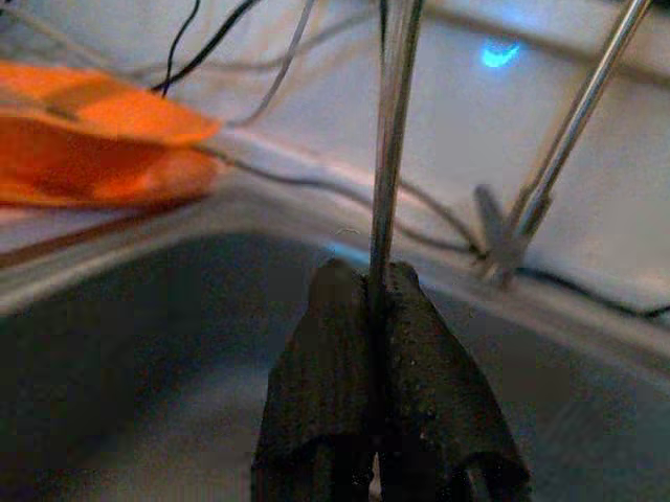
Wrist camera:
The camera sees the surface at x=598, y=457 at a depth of 33.8 centimeters.
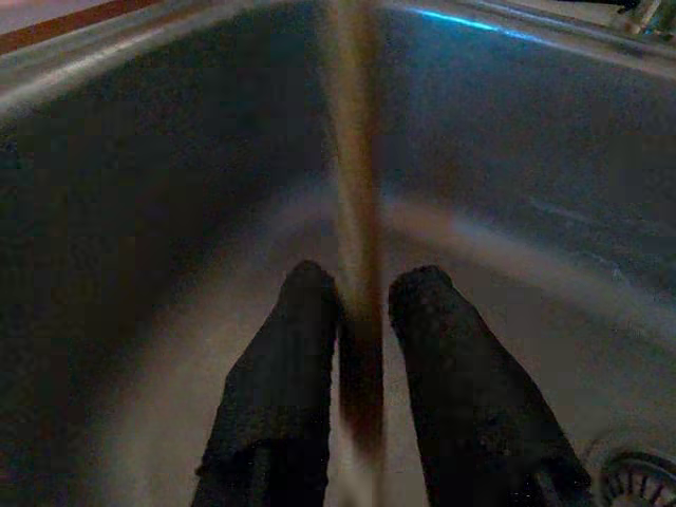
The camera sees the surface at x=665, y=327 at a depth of 33.2 centimeters.
